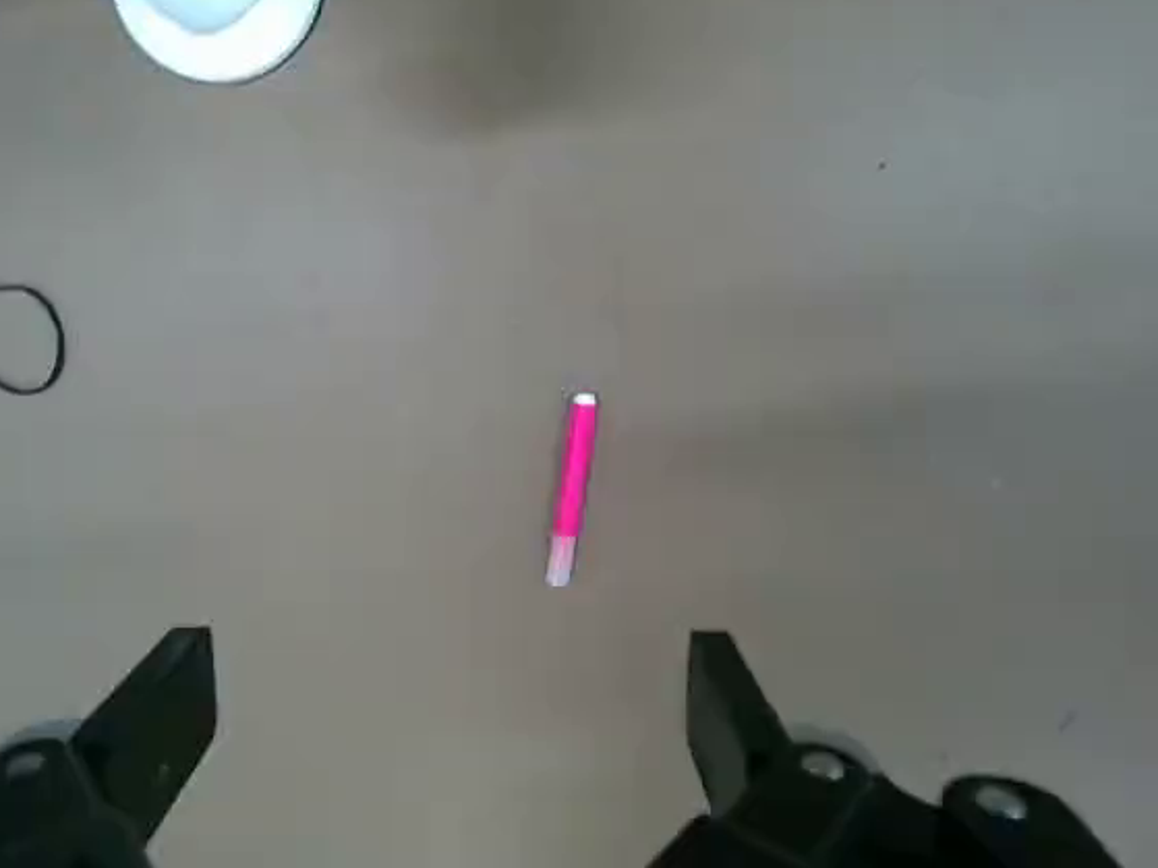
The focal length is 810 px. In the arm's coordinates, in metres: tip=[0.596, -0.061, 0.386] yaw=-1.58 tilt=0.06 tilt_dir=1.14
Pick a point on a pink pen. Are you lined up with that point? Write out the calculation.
Pink pen: pixel (581, 434)
Going straight down, the gripper lands at: (528, 399)
Gap right in the picture ≈ 0.035 m
Gap up in the picture ≈ -0.022 m
Picture right, in the arm's axes = (cos(yaw), sin(yaw)) = (cos(-1.58), sin(-1.58)) = (-0.009, -1.000)
Picture up, in the arm's axes = (-sin(yaw), cos(yaw)) = (1.000, -0.009)
Move = gap right × picture right + gap up × picture up = 0.035 × (-0.009, -1.000) + (-0.022) × (1.000, -0.009) = (-0.022, -0.035) m
New position = tip + move = (0.596, -0.061) + (-0.022, -0.035) = (0.574, -0.096) m
Distance to move = √((-0.022)² + (-0.035)²) = 0.041 m
Lined up (within 0.02 m)? 0.041 ≥ 0.02, so no
